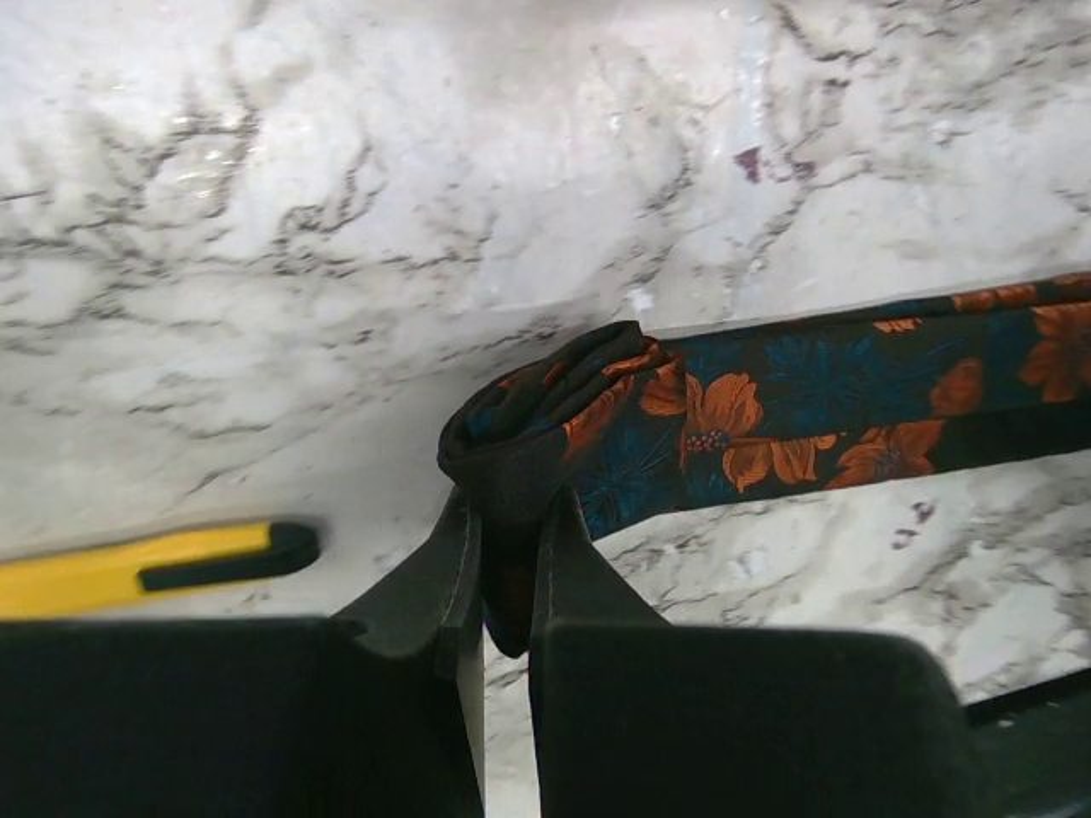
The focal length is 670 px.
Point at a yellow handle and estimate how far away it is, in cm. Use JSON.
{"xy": [96, 578], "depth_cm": 14.9}
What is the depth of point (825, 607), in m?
0.229
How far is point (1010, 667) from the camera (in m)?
0.267
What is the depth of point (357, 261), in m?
0.155
